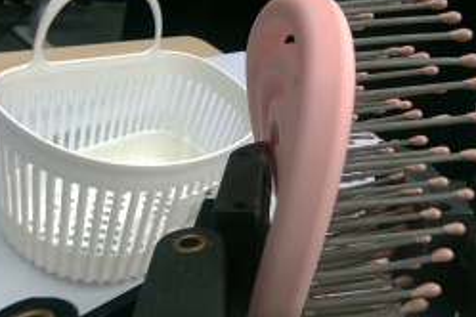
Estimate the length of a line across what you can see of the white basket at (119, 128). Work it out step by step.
True span: about 16.2 cm
Edges: (20, 251), (165, 51)
Span in pixels = sqrt((165 - 20)^2 + (251 - 51)^2) = 247 px
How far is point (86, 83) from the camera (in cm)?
26.7
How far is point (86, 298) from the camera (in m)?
0.24
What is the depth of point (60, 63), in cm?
24.4
